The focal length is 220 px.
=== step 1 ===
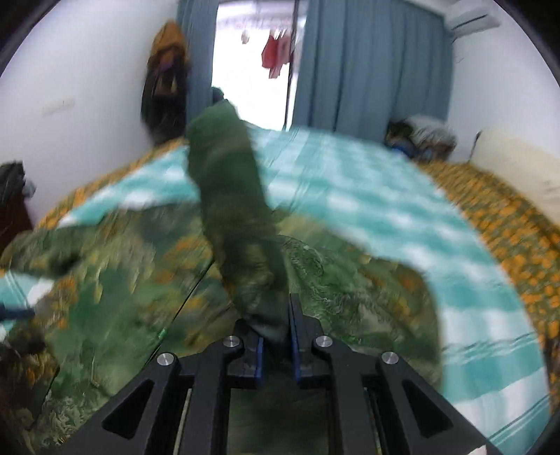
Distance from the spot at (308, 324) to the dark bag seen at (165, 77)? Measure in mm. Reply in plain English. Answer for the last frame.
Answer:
Measured in 3D, the distance from the dark bag seen at (165, 77) to the spot at (308, 324) is 2295 mm.
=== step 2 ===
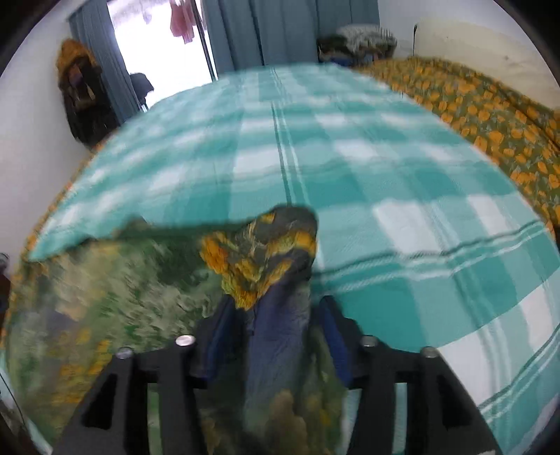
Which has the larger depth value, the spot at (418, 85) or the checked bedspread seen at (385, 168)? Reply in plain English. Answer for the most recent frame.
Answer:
Between the checked bedspread seen at (385, 168) and the spot at (418, 85), the one that lies farther from the camera is the spot at (418, 85).
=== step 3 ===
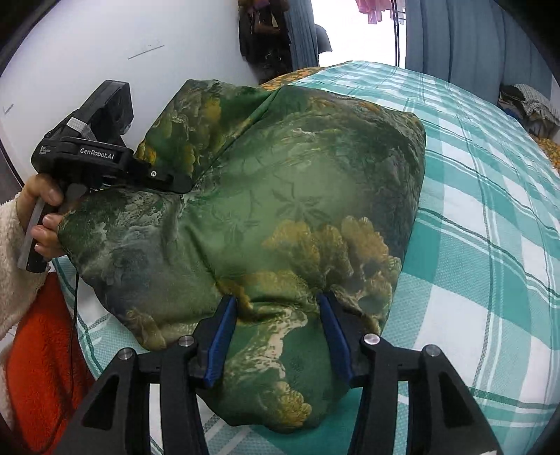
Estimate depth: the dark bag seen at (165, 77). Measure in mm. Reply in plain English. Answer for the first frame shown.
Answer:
The z-distance from the camera to the dark bag seen at (165, 77) is 1375 mm.
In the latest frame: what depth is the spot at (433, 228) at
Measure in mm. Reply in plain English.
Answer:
The distance from the camera to the spot at (433, 228) is 179 mm.
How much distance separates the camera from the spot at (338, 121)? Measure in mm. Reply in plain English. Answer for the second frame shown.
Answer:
The spot at (338, 121) sits 406 mm from the camera.
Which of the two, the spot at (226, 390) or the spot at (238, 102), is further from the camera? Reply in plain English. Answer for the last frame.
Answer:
Between the spot at (226, 390) and the spot at (238, 102), the more distant from the lens is the spot at (238, 102).
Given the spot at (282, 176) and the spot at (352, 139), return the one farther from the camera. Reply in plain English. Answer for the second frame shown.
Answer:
Given the spot at (282, 176) and the spot at (352, 139), the farther one from the lens is the spot at (352, 139).
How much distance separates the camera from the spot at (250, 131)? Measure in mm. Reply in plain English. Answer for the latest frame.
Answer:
The camera is separated from the spot at (250, 131) by 174 mm.
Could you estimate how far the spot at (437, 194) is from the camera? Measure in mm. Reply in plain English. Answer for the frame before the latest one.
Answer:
Seen from the camera, the spot at (437, 194) lies at a depth of 233 mm.
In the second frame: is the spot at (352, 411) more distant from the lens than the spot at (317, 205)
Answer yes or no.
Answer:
No
